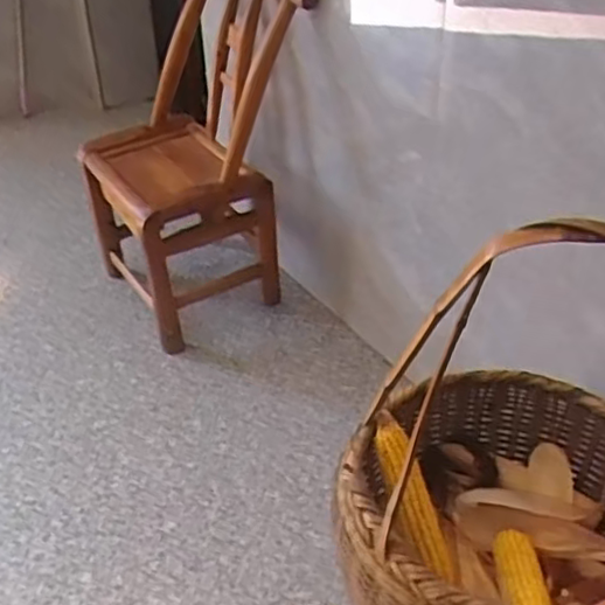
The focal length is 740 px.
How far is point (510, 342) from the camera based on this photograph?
1.046m

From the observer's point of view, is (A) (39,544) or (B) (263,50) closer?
(A) (39,544)

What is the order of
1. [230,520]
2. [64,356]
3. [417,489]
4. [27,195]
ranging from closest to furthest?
[417,489]
[230,520]
[64,356]
[27,195]

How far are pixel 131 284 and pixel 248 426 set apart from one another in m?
0.436

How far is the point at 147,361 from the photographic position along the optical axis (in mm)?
1393

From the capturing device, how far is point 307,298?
1543 millimetres

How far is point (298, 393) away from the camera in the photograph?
1.328m

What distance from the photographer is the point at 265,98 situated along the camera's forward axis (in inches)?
55.00

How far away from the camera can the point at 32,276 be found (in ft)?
5.248

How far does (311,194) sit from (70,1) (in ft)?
3.435

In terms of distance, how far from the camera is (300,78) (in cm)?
129.0

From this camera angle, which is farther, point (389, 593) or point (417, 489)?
point (417, 489)

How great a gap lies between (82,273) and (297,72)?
2.112 feet

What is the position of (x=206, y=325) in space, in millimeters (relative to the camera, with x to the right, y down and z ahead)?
(-189, 45, 1468)

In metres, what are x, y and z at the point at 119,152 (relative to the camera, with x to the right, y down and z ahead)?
(-0.342, -0.281, 1.409)

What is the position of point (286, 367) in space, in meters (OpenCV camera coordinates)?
(-0.029, 0.120, 1.378)

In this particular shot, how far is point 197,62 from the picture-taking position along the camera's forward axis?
5.636ft

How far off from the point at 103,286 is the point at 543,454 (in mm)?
971

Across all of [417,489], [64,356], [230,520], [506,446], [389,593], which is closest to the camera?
[389,593]

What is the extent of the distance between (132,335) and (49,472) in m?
0.337

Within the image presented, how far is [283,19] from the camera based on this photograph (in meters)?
1.214

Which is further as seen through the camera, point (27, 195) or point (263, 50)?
point (27, 195)

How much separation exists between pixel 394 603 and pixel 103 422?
0.713 metres
